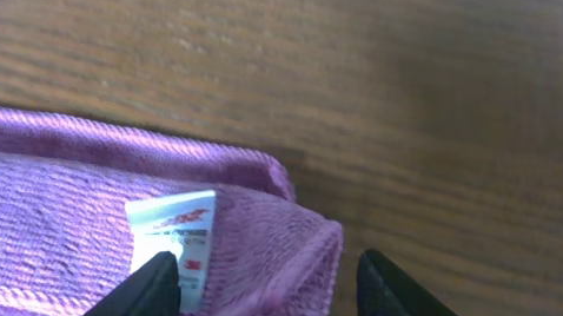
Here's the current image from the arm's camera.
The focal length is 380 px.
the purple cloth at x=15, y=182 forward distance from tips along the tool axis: 0.03 m.
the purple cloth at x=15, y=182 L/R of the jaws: Left.
